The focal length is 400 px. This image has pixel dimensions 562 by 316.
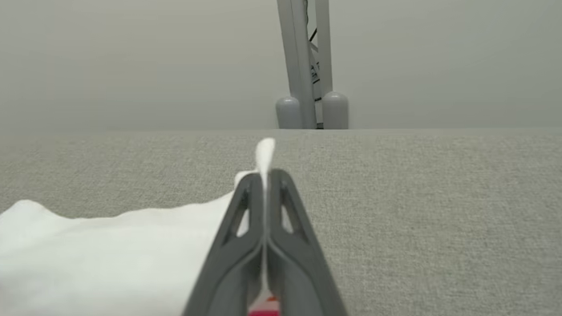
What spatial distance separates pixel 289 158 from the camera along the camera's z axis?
0.300 meters

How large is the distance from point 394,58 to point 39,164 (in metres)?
0.450

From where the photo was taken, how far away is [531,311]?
0.183 m

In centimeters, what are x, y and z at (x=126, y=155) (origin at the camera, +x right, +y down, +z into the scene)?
(-13.2, -0.3, 33.1)

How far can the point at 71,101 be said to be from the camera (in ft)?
2.220

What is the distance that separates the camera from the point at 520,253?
8.22 inches

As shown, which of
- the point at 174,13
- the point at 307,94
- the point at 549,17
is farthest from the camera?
the point at 307,94

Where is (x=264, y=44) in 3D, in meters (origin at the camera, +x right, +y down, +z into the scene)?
(-0.023, -0.162, 0.561)

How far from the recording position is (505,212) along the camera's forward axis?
233 mm

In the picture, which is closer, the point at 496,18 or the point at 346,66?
the point at 496,18

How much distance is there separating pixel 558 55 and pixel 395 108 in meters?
0.209

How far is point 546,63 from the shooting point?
0.518 m

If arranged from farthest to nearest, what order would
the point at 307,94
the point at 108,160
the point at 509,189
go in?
the point at 307,94, the point at 108,160, the point at 509,189

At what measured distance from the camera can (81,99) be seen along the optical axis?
2.200 feet

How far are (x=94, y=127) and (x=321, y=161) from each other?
55.9cm

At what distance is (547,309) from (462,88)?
1.427ft

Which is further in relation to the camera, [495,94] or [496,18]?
[495,94]

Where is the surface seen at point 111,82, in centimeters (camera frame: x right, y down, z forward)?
(-28.0, -12.6, 63.9)

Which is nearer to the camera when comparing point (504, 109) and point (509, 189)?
point (509, 189)

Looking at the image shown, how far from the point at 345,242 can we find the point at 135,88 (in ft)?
1.716

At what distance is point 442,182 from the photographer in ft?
0.852

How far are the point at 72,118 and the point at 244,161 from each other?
0.537 meters

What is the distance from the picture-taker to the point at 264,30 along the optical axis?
54.7 cm
